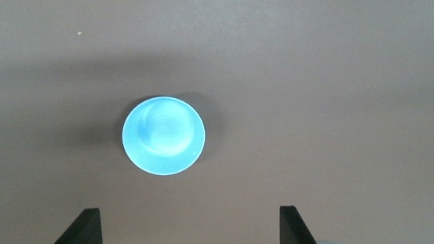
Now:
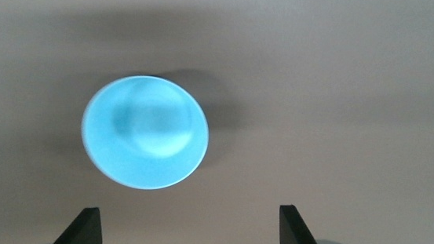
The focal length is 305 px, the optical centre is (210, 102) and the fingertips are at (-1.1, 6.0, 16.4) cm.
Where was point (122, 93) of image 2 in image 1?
[144, 111]
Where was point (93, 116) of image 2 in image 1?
[127, 126]
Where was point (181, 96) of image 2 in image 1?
[186, 109]
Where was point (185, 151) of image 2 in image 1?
[187, 148]
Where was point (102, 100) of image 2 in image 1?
[133, 116]
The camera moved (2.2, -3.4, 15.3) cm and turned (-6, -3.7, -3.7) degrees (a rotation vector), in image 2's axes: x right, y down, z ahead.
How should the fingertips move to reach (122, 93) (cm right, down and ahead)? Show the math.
Match in image 1: (144, 111)
Lens distortion: small
Without the rotation = (144, 111) rotated by (6, 3.7, 3.7) degrees = (165, 75)
Disparity in x = 165 - 122 = 43 px
Pixels from centre = 165 - 210 = -45 px
Depth = (focal length · move right - pixels from centre · move ahead) / disparity = (305 · 2.2 - (-45) · 15.3) / 43 = (671 - (-688.5)) / 43 = 1359.5 / 43 = 31.6 cm
Right of the camera = (x - centre x) · depth / focal length = (122 - 210) · 31.6 / 305 = -9.1 cm
Down from the camera = (y - centre y) · depth / focal length = (93 - 102) · 31.6 / 305 = -0.9 cm
Offset = (right, down, depth) - fingertips = (-9.1, -0.9, 31.6) - (-1.1, 6.0, 16.4) = (-8.0, -6.9, 15.2) cm
Between the fingers? no
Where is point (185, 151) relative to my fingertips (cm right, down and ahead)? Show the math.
Match in image 1: (187, 148)
Lens distortion: small
Without the rotation = (187, 148) rotated by (6, 3.7, 3.7) degrees = (205, 115)
Disparity in y = 115 - 151 = -36 px
Pixels from centre = 115 - 102 = 13 px
Depth = (focal length · move down - pixels from centre · move ahead) / disparity = (305 · (-3.4) - 13 · 15.3) / (-36) = (-1037 - 198.9) / (-36) = -1235.9 / (-36) = 34.3 cm
Right of the camera = (x - centre x) · depth / focal length = (185 - 210) · 34.3 / 305 = -2.8 cm
Down from the camera = (y - centre y) · depth / focal length = (151 - 102) · 34.3 / 305 = 5.5 cm
Offset = (right, down, depth) - fingertips = (-2.8, 5.5, 34.3) - (-1.1, 6.0, 16.4) = (-1.7, -0.5, 17.9) cm
Between the fingers? no
